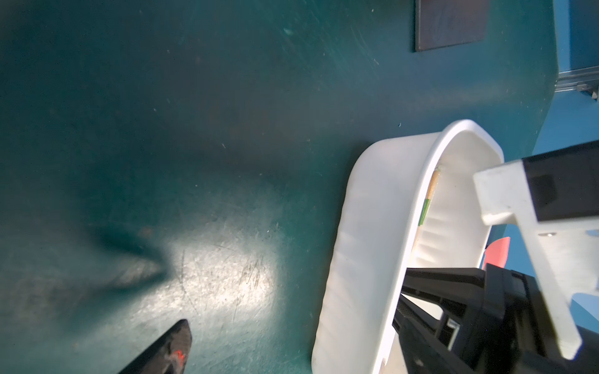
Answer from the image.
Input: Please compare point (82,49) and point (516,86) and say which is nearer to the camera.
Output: point (82,49)
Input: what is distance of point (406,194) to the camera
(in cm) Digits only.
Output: 11.5
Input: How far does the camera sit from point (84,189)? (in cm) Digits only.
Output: 8.4
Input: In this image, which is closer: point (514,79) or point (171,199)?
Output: point (171,199)
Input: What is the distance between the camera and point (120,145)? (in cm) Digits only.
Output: 8.7
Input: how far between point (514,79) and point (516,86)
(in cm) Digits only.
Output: 2.1
